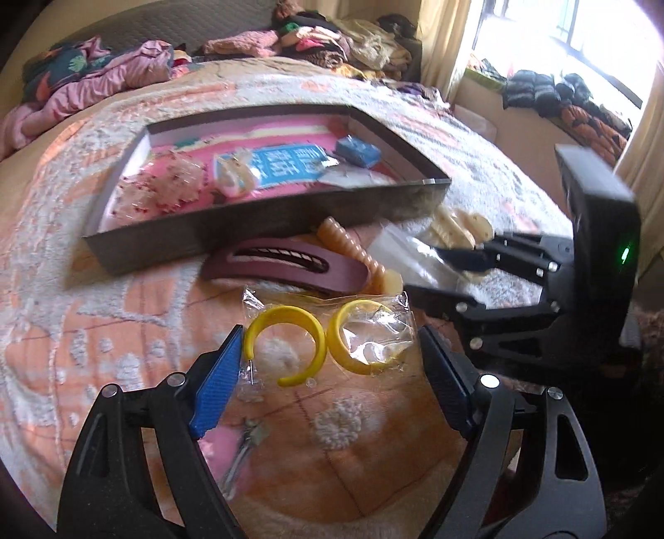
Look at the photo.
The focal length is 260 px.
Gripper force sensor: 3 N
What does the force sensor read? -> 3 N
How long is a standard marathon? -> A standard marathon is about 42.2 kilometres long.
Estimate depth: point [216, 385]. Reply in plain English. -> The depth is 7.6 centimetres.
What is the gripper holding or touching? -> It has a small clear plastic bag with two ring-like items between its jaws.
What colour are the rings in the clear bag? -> They are yellow.
what depth is the dark tray at [257, 232] at
Reply in plain English. -> It's 16.6 centimetres away.
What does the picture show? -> A gripper works over a bed with a patterned cover, where hair accessories lie around a shallow box, with piles of clothes near a window behind.
